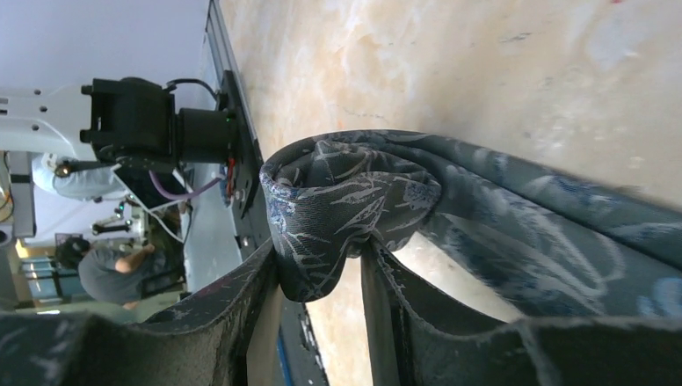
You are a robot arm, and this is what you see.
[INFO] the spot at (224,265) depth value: 517mm
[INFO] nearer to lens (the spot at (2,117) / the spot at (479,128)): the spot at (479,128)
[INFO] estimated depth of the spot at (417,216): 147mm
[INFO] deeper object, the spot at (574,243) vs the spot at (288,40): the spot at (288,40)
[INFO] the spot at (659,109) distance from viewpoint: 95mm
